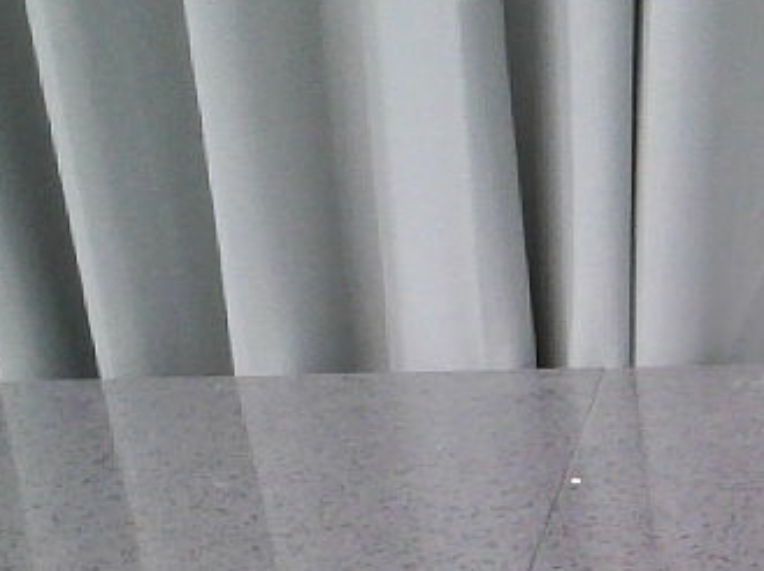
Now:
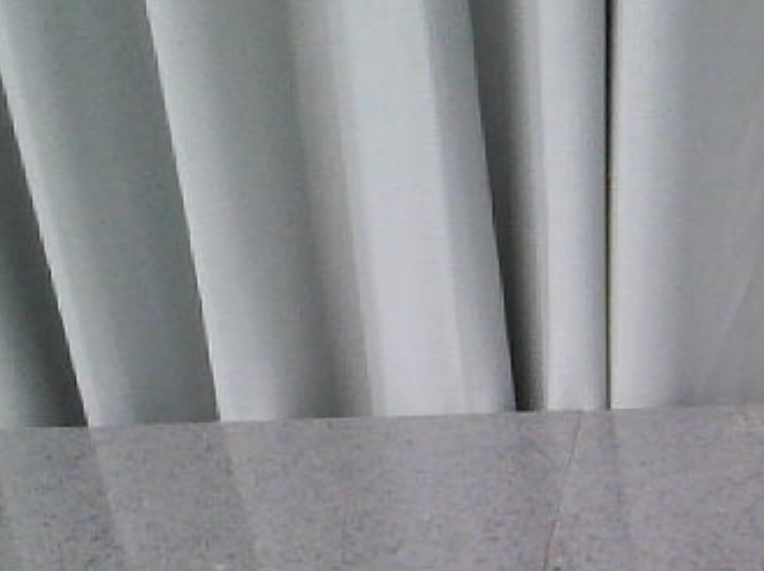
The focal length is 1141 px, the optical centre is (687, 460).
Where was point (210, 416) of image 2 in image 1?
[224, 371]
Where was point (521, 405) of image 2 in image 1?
[542, 363]
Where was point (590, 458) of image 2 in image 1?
[612, 404]
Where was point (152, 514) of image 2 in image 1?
[156, 445]
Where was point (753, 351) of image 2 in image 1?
out of view
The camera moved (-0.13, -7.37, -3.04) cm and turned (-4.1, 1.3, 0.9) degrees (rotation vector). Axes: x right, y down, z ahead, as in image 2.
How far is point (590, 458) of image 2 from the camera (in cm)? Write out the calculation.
In image 1: (612, 404)
Lens distortion: small
With the camera's turn undone = (612, 404) rotated by (4.1, -1.3, -0.9) degrees = (584, 323)
Shift in y = 323 - 458 = -135 px
Pixels from centre = 323 - 460 = -137 px
Depth = (focal length * move down - pixels from centre * move ahead) / shift = (1141 * (-7.37) - (-137) * (-3.04)) / (-135) = (-8409.17 - 416.48) / (-135) = -8825.65 / (-135) = 65.4 cm
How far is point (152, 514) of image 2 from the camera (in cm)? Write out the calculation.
In image 1: (156, 445)
Lens distortion: small
With the camera's turn undone = (156, 445) rotated by (4.1, -1.3, -0.9) degrees = (122, 371)
Shift in y = 371 - 514 = -143 px
Pixels from centre = 371 - 460 = -89 px
Depth = (focal length * move down - pixels from centre * move ahead) / shift = (1141 * (-7.37) - (-89) * (-3.04)) / (-143) = (-8409.17 - 270.56) / (-143) = -8679.73 / (-143) = 60.7 cm
